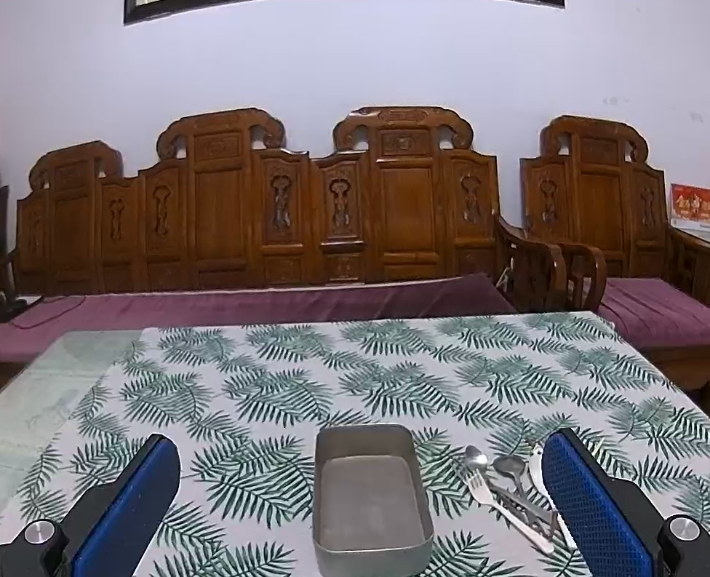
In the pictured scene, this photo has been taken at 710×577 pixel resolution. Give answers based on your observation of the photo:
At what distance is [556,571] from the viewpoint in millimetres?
368

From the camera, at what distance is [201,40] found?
59.61 inches

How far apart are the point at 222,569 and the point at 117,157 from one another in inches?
67.92

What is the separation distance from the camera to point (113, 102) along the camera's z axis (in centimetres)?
158.1

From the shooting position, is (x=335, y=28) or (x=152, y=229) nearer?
(x=335, y=28)

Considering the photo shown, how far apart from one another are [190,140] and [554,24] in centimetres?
153.8

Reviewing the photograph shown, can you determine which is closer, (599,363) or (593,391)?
(593,391)

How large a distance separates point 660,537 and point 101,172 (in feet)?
6.62

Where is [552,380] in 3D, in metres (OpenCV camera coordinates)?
(0.357, 0.163, 0.742)

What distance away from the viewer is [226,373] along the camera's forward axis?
2.668ft

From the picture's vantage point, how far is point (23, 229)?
164.2 cm

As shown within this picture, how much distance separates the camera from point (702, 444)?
50.9 cm

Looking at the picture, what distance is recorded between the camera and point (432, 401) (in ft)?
2.31

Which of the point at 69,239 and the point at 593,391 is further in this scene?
the point at 69,239

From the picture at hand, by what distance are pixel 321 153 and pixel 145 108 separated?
2.520 ft

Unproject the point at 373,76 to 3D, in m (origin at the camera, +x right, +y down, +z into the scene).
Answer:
(0.068, -0.805, 1.566)

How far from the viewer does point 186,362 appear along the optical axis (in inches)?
33.72
